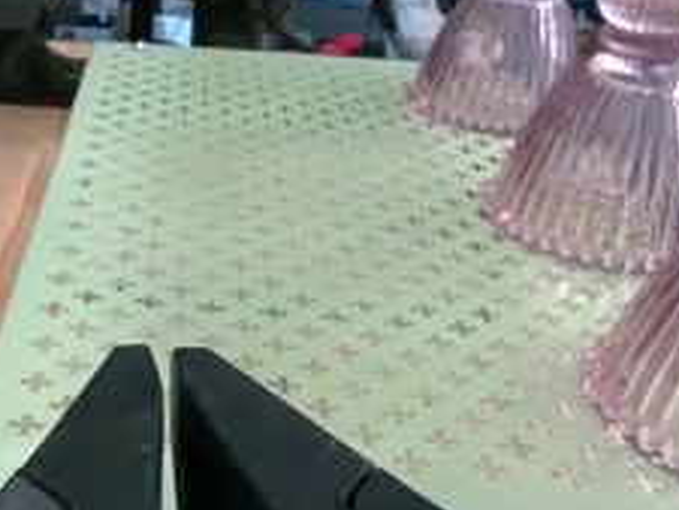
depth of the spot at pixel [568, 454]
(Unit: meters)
The camera is 0.23 meters from the spot at pixel [568, 454].
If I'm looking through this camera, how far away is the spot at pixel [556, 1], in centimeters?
40 centimeters from the camera.
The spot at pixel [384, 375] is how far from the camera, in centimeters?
The depth is 24 centimeters.
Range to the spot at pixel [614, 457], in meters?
That's 0.23 meters.
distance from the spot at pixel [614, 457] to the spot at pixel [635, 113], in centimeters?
I get 12 centimeters.
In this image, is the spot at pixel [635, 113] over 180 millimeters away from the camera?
Yep
